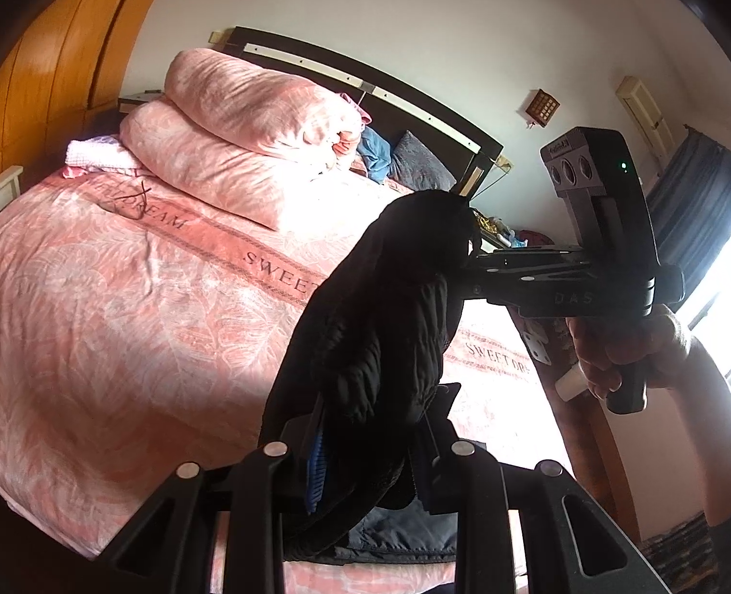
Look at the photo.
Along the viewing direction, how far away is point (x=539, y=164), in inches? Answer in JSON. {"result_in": 71.5}
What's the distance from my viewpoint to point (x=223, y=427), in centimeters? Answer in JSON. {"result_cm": 33.6}
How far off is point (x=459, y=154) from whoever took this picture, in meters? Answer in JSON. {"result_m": 1.754}
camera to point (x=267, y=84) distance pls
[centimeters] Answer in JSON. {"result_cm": 57.9}
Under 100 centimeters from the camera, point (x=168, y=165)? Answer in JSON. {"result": true}
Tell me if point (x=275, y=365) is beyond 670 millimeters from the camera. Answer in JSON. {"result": false}
